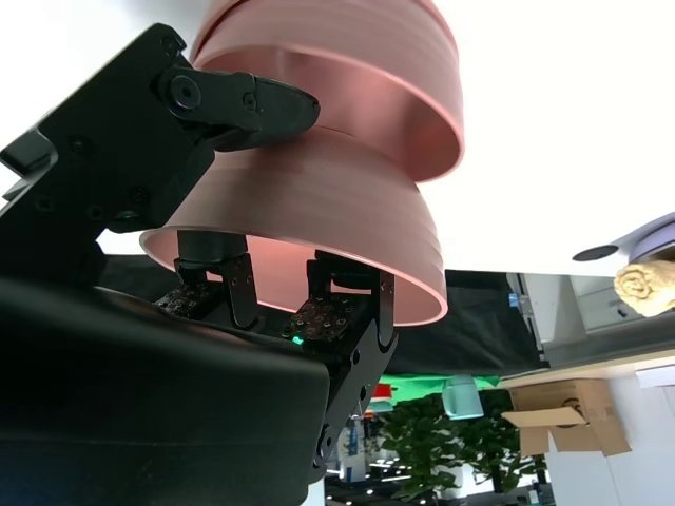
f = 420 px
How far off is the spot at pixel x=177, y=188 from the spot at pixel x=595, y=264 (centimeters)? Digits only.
64.5
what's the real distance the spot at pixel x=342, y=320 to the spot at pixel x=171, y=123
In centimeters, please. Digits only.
6.9
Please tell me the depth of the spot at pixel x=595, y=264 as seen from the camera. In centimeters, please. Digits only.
59.1
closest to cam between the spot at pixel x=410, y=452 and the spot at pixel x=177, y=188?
spot at pixel x=177, y=188
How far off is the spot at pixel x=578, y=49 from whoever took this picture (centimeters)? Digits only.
26.7
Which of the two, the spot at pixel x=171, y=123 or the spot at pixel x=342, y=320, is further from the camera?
spot at pixel x=342, y=320
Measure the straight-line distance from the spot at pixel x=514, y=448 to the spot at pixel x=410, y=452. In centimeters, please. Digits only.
98.2
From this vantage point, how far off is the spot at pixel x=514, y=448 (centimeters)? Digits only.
348.4
